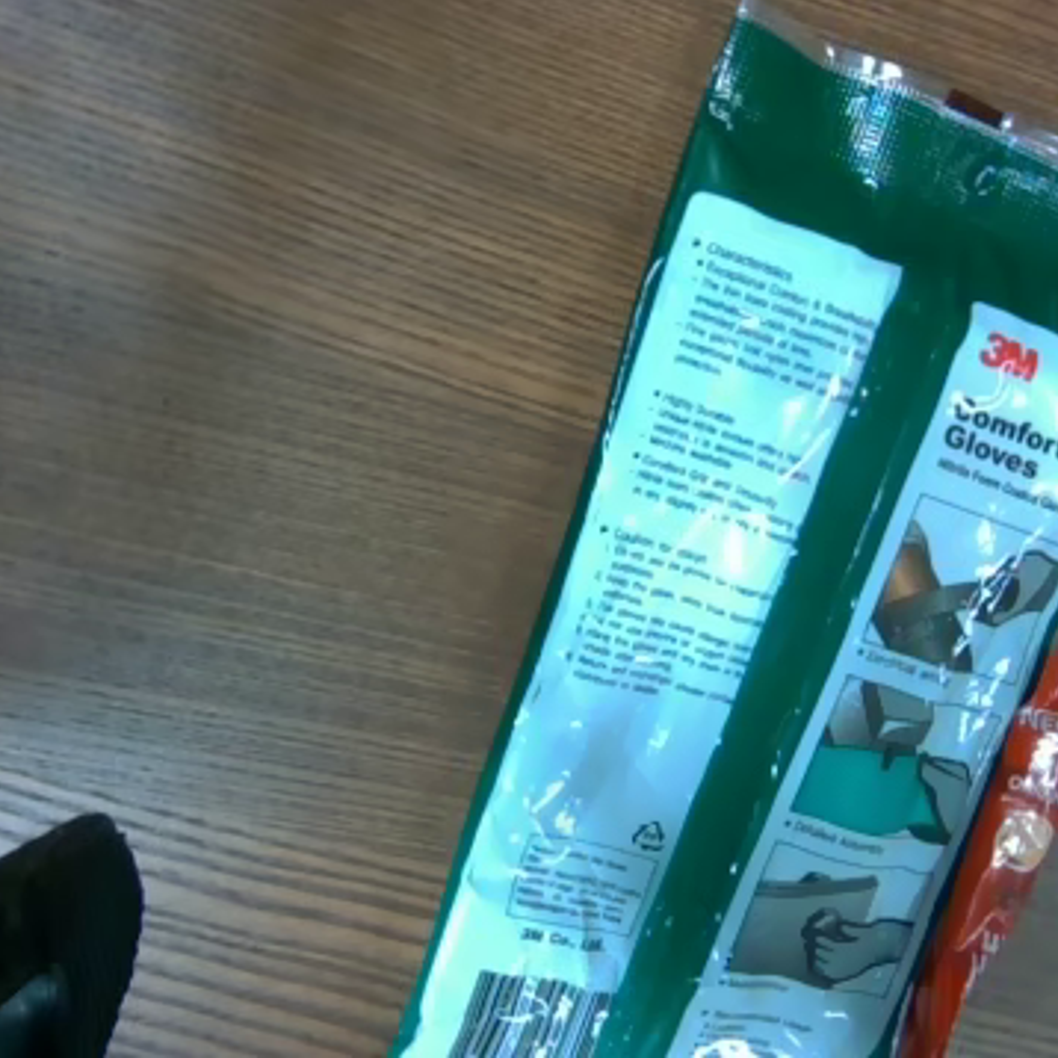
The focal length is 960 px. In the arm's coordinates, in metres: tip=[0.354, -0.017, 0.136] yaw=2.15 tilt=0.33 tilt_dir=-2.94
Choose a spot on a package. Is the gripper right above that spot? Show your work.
Package: at (914, 305)
Where the gripper would land: (561, 585)
Offset right in the picture ≈ 0.082 m
Offset up in the picture ≈ 0.066 m
Picture right, in the arm's axes = (cos(yaw), sin(yaw)) = (cos(2.15), sin(2.15)) = (-0.547, 0.837)
Picture up, in the arm's axes = (-sin(yaw), cos(yaw)) = (-0.837, -0.547)
Move = offset right · picture right + offset up · picture up = 0.082 · (-0.547, 0.837) + 0.066 · (-0.837, -0.547) = (-0.100, 0.033) m
New position = tip + move = (0.354, -0.017) + (-0.100, 0.033) = (0.254, 0.016) m
Distance to move = √((-0.100)² + 0.033²) = 0.105 m
Lined up (within 0.02 m)? 0.105 ≥ 0.02, so no
